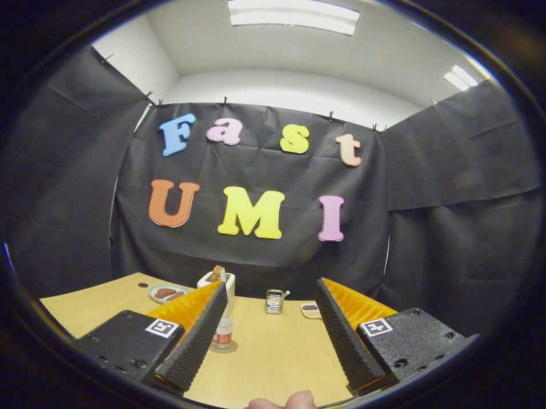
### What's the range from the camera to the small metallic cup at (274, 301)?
682 mm

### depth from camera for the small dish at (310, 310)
661 mm

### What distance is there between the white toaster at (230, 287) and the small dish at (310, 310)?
356 mm

